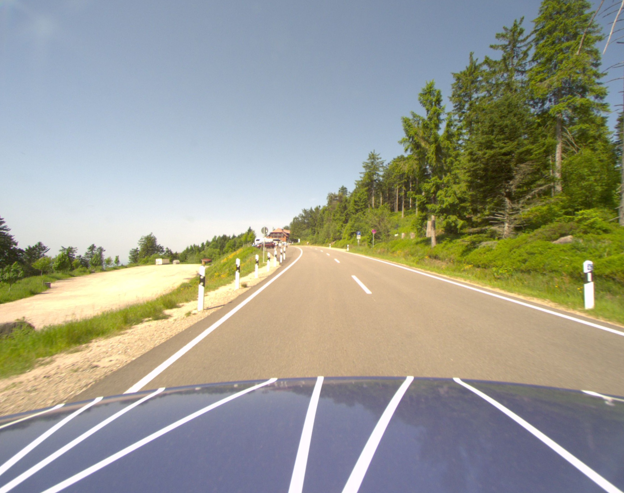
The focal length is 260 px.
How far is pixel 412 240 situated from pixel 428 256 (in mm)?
8657

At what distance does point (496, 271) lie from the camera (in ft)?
36.2

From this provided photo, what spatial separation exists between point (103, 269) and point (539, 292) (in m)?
96.7

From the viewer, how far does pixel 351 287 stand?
378 inches

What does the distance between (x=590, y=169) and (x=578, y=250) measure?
28.6 feet

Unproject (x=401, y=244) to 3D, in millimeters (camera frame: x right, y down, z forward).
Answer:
(9278, -236, 26899)

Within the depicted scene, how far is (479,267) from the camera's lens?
1234 centimetres

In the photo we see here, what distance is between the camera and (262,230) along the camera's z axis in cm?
2208

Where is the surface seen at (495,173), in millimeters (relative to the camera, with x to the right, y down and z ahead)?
(9770, -3848, 13672)

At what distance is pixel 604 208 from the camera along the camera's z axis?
1328cm

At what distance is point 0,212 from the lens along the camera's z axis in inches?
3250

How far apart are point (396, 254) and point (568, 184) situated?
1397cm

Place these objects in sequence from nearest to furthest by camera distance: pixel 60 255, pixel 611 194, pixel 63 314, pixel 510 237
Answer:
pixel 510 237, pixel 611 194, pixel 63 314, pixel 60 255

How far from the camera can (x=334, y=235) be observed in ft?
261

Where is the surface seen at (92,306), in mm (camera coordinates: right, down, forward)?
(-21293, 5862, 26649)

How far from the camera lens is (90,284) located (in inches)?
1868

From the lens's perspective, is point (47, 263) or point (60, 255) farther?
point (60, 255)

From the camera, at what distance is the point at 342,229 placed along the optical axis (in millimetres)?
76858

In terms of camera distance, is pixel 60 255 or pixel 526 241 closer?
pixel 526 241

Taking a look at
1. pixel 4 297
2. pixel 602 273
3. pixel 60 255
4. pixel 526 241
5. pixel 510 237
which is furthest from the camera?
pixel 60 255

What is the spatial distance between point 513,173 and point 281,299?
12331mm

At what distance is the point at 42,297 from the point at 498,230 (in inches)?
1921
